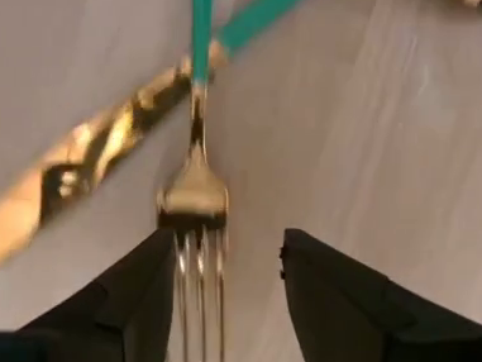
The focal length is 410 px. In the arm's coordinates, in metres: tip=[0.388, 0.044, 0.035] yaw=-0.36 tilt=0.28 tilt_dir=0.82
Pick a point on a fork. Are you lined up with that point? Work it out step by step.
Fork: pixel (191, 203)
Spot straight below the gripper: (213, 219)
Offset right in the image: about -0.007 m
Offset up in the image: about 0.006 m
Image right, in the arm's axes = (cos(yaw), sin(yaw)) = (cos(-0.36), sin(-0.36)) = (0.936, -0.352)
Image up, in the arm's axes = (-sin(yaw), cos(yaw)) = (0.352, 0.936)
Move = offset right * image right + offset up * image up = -0.007 * (0.936, -0.352) + 0.006 * (0.352, 0.936) = (-0.004, 0.008) m
Target = tip + move = (0.388, 0.044) + (-0.004, 0.008) = (0.384, 0.052) m
Distance to move = sqrt((-0.004)^2 + 0.008^2) = 0.009 m
Lined up (within 0.02 m)? 0.009 < 0.02, so yes
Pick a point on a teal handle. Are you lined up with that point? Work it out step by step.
Teal handle: pixel (262, 13)
Spot straight below the gripper: (213, 219)
Offset right in the image: about 0.016 m
Offset up in the image: about 0.071 m
Image right, in the arm's axes = (cos(yaw), sin(yaw)) = (cos(-0.36), sin(-0.36)) = (0.936, -0.352)
Image up, in the arm's axes = (-sin(yaw), cos(yaw)) = (0.352, 0.936)
Move = offset right * image right + offset up * image up = 0.016 * (0.936, -0.352) + 0.071 * (0.352, 0.936) = (0.040, 0.061) m
Target = tip + move = (0.388, 0.044) + (0.040, 0.061) = (0.428, 0.105) m
Distance to move = sqrt(0.040^2 + 0.061^2) = 0.073 m
Lined up (within 0.02 m)? 0.073 >= 0.02, so no
